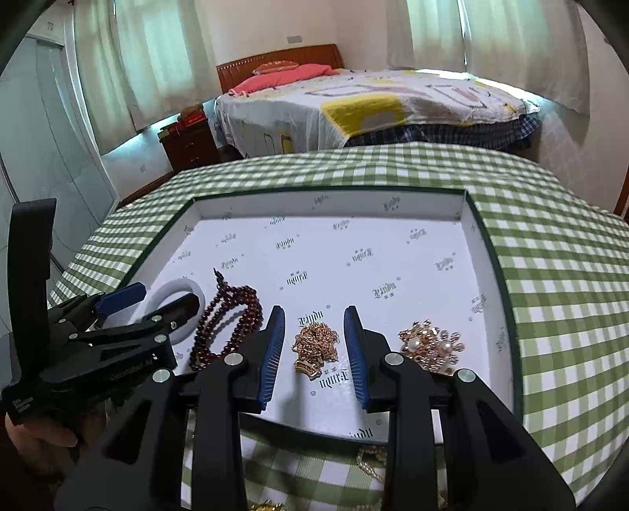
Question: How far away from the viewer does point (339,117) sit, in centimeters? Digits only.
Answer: 46.4

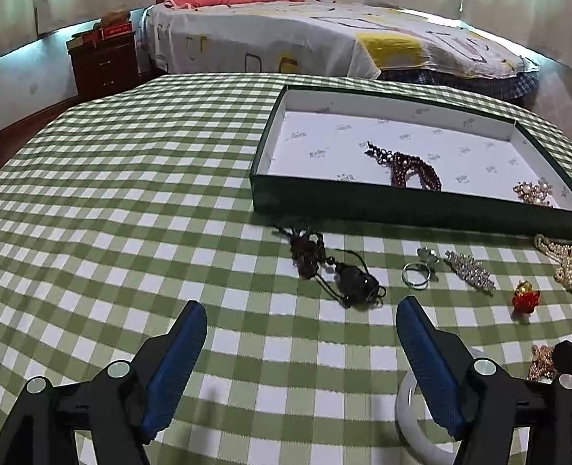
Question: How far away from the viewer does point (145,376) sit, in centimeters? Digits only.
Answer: 7.3

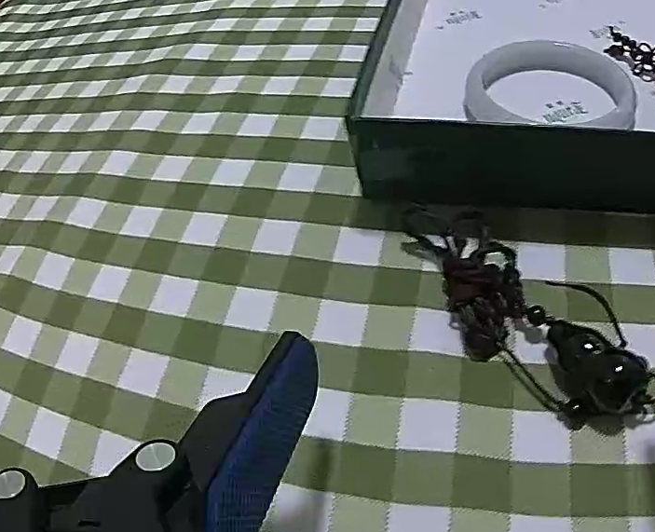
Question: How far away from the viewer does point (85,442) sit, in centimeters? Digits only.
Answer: 15.7

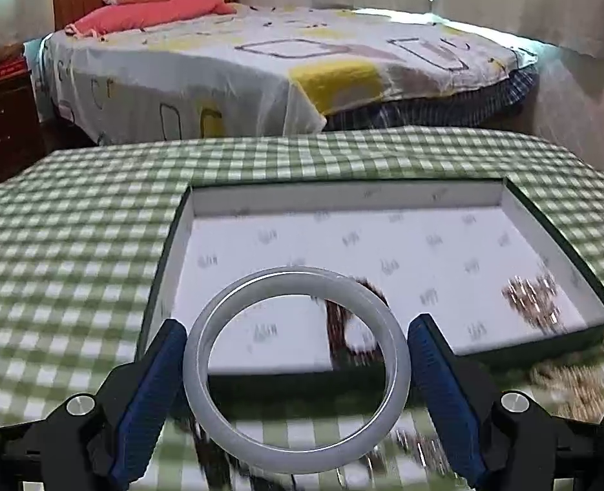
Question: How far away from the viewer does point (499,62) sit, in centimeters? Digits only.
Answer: 121.5

